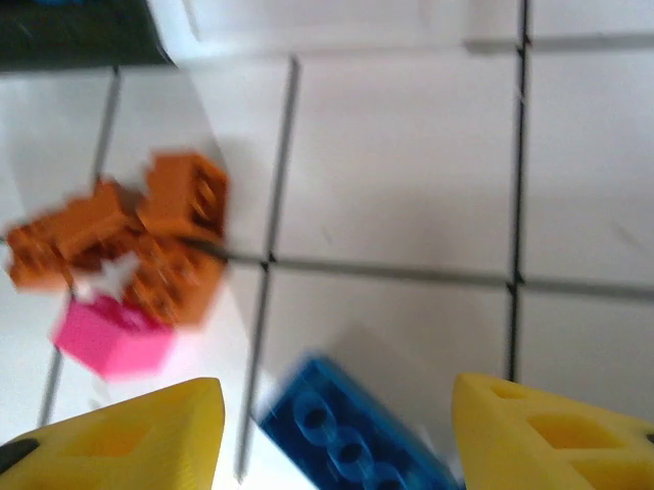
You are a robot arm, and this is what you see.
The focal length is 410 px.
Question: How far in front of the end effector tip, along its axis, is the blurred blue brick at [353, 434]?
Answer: Still 25 millimetres.

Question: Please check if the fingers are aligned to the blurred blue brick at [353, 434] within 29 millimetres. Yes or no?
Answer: No

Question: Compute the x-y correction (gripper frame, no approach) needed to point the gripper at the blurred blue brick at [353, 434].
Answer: Move 7 millimetres to the right and 44 millimetres down.

